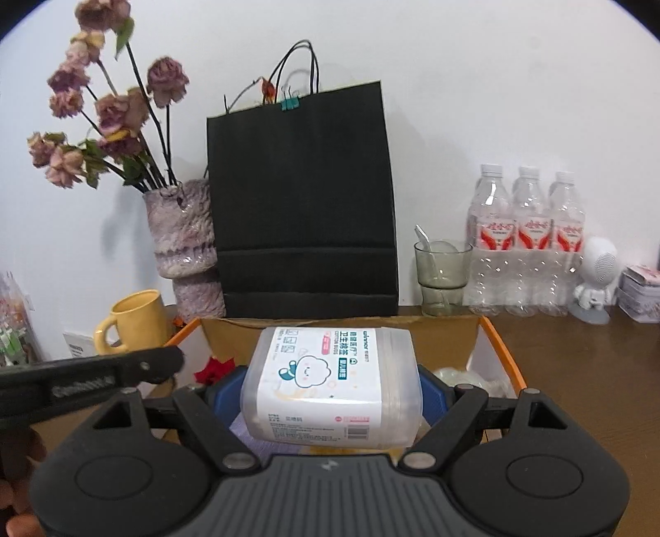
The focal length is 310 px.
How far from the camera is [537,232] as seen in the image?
0.359 metres

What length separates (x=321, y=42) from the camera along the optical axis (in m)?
0.363

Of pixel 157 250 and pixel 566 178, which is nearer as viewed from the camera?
pixel 566 178

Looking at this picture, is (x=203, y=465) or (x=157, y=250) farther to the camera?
(x=157, y=250)

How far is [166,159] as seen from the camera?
368mm

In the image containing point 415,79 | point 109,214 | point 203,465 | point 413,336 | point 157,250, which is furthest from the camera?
point 109,214

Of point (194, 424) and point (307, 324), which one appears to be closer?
point (194, 424)

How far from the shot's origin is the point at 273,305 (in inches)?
17.06

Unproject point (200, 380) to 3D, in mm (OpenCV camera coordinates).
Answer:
(-134, 85, 287)

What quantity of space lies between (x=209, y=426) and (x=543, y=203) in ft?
1.565

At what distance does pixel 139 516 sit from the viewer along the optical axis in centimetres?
3.4

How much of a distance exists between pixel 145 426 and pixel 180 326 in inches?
19.07

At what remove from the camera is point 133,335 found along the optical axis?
40.5cm

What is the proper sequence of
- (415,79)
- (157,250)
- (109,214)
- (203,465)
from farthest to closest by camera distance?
(109,214) → (157,250) → (415,79) → (203,465)

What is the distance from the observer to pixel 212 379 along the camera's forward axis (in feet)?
0.918

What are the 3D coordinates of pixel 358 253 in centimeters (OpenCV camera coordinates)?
(3.4, -5.3, 37.4)

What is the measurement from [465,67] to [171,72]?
1.357 feet

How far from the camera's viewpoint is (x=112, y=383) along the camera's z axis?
0.091 m

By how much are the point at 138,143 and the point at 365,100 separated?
0.309 metres

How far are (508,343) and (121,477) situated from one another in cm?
42.3

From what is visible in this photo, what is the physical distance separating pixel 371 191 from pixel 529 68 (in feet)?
1.158

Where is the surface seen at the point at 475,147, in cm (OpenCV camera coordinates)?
(21.7, -22.4, 38.4)

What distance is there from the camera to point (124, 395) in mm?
75
